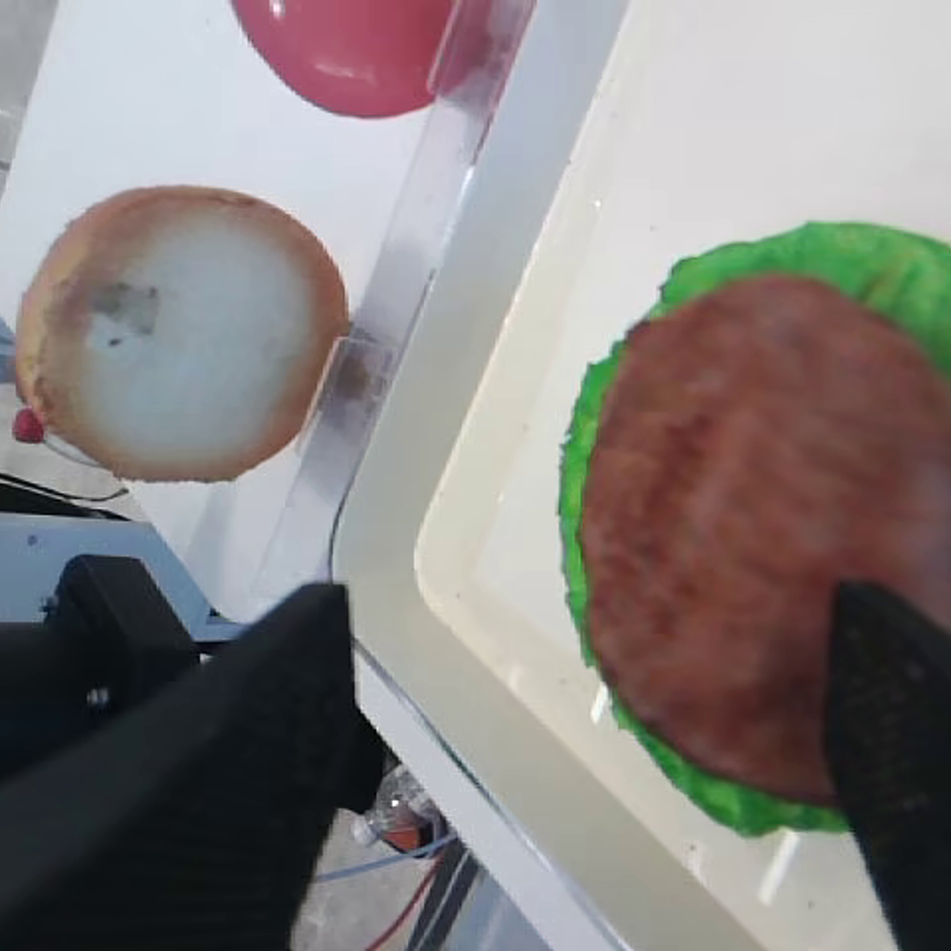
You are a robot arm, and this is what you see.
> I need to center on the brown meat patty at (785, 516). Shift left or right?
right
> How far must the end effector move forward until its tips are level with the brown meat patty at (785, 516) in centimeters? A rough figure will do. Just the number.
3
